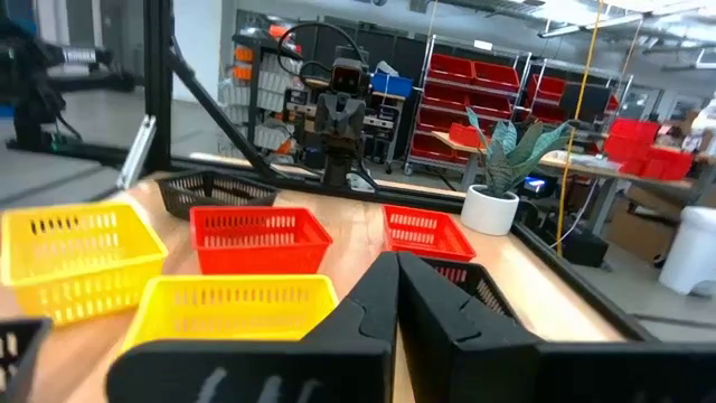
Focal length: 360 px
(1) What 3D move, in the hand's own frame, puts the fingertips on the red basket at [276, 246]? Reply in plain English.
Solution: The TCP reaches the red basket at [276, 246] after a tool-frame translation of 0.097 m left, 0.122 m down and 0.249 m forward.
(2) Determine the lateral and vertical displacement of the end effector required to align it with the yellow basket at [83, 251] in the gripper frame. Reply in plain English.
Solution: The in-plane displacement from the gripper axis to the yellow basket at [83, 251] amounts to 0.317 m left and 0.134 m down.
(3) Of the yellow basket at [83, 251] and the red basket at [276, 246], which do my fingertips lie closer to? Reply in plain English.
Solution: Of the yellow basket at [83, 251] and the red basket at [276, 246], the one closer to the gripper's fingertips is the red basket.
